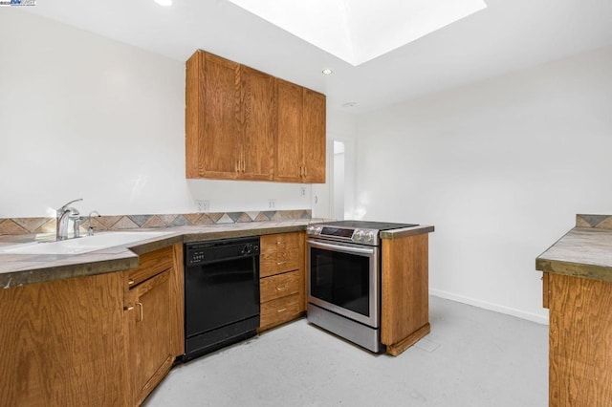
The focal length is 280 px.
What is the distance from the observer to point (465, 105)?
3139 mm

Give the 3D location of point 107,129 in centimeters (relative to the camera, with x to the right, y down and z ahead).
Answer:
(-157, -59, 220)

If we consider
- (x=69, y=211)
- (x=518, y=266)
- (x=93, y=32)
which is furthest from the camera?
(x=518, y=266)

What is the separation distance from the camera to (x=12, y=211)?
184 cm

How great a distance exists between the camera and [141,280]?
1.52 meters

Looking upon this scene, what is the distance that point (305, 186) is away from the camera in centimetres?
362

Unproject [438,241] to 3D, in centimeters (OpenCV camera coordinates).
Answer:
(161, 46, 338)

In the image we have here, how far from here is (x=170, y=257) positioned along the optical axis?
186cm

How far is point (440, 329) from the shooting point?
252cm

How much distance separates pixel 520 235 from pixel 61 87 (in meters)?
4.13

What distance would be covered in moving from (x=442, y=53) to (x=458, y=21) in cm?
46

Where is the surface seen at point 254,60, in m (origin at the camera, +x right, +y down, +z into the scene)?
(-0.46, -1.29, 2.51)

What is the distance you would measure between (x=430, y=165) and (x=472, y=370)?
2265 millimetres

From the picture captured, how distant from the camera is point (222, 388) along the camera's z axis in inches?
68.4

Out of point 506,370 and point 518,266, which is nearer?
point 506,370

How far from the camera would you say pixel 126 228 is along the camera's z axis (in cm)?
226

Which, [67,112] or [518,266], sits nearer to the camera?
[67,112]

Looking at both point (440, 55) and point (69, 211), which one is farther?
point (440, 55)

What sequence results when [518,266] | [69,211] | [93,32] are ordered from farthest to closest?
[518,266] → [93,32] → [69,211]

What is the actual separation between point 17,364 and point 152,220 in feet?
5.01

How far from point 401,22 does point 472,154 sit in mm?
1655

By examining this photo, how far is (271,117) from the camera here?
2.81m

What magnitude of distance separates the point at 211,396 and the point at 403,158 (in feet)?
10.8
